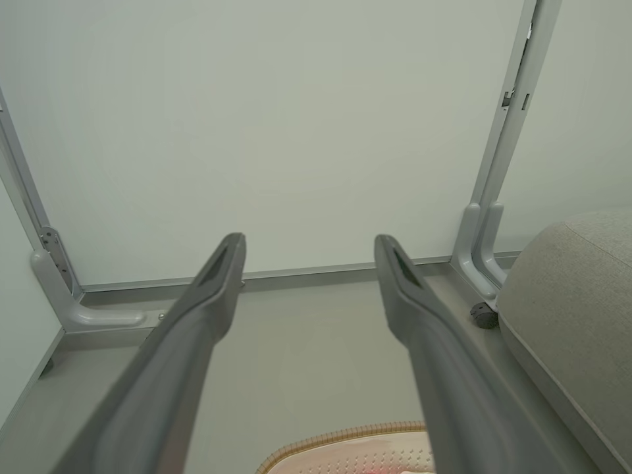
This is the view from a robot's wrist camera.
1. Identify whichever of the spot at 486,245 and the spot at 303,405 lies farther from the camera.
spot at 486,245
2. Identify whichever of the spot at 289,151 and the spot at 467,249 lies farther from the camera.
spot at 467,249
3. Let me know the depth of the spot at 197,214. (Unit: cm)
66.3
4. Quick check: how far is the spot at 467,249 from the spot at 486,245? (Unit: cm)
4.6
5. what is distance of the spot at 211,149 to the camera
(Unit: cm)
59.9
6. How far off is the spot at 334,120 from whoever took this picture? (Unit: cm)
62.1
